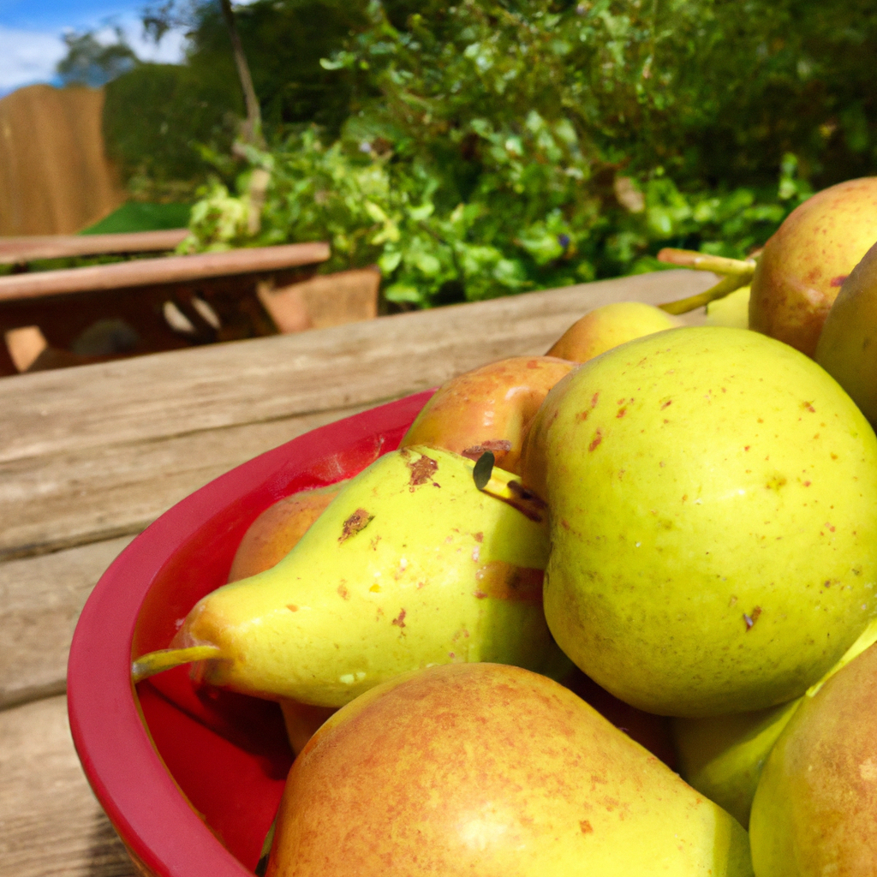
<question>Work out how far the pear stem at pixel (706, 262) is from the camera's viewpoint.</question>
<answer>12.9 inches</answer>
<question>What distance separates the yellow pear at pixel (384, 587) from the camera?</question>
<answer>9.9 inches</answer>
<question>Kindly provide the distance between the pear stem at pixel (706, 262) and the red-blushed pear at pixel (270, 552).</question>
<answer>5.8 inches</answer>
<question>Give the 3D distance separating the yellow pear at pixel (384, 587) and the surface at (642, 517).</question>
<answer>2.4 inches</answer>
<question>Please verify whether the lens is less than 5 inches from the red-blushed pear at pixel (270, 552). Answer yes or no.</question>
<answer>no</answer>
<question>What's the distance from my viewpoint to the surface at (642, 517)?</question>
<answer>8.9 inches</answer>
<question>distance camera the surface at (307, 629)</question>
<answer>9.9 inches</answer>
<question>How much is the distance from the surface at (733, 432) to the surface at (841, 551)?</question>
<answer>1.2 inches</answer>
